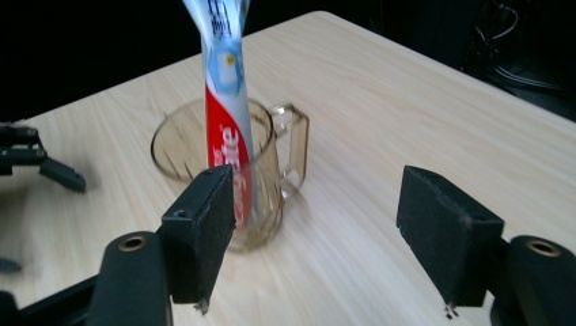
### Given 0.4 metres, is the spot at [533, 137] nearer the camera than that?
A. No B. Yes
B. Yes

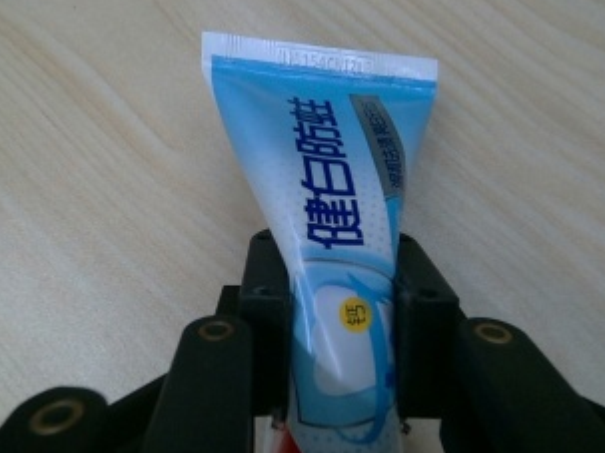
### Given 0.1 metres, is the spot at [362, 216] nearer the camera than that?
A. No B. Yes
B. Yes

